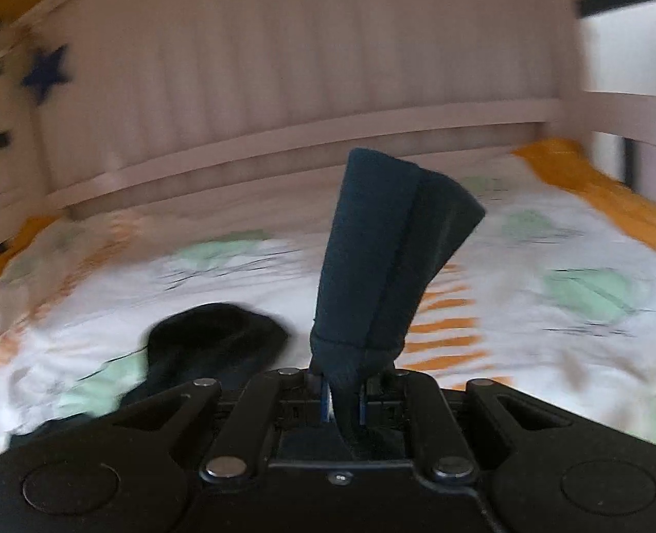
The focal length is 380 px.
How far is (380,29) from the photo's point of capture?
3.059 ft

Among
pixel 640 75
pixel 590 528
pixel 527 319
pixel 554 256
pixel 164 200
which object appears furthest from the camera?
pixel 164 200

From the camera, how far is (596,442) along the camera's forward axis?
0.174 ft

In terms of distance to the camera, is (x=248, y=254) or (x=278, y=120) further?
(x=278, y=120)

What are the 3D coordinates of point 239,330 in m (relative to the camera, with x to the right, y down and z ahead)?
(-0.100, 0.072, 0.421)

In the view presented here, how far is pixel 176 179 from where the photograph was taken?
1.148 metres

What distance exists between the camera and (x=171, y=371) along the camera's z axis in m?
0.458

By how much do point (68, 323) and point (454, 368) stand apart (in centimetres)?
70.8

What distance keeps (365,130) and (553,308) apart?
763 millimetres

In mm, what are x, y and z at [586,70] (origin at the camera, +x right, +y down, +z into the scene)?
(690, -529, 760)

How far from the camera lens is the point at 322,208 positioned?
924 mm

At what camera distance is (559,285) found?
0.451 metres

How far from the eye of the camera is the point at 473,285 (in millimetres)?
490

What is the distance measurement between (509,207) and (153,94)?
1077 millimetres

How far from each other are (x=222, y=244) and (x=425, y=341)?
1.825 ft

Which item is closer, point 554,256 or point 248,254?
point 554,256

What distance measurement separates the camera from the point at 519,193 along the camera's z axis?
2.548 ft
